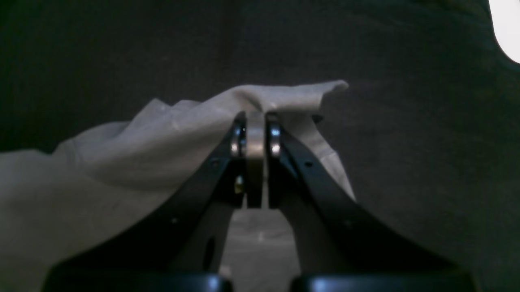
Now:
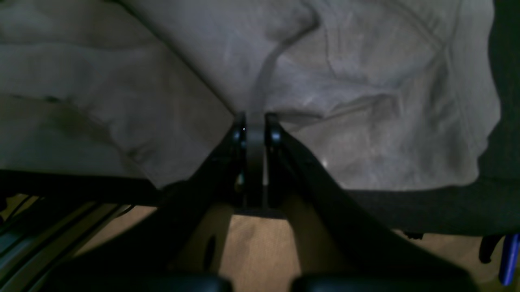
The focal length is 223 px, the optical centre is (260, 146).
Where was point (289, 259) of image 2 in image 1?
out of view
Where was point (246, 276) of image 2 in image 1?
out of view
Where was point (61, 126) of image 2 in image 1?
out of view
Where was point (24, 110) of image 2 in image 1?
out of view
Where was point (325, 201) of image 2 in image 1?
on the gripper
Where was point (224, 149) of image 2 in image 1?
on the gripper
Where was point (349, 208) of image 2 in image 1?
on the gripper
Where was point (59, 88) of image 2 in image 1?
out of view
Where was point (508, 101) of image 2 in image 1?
out of view
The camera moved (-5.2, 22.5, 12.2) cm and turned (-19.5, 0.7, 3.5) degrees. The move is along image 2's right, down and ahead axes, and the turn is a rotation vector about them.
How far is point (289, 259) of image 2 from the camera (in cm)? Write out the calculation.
Match in image 1: out of view, so can't triangulate
Depth by eye ≈ 105.7 cm
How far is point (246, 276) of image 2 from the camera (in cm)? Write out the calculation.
Match in image 1: out of view, so can't triangulate
Depth by eye ≈ 108.0 cm
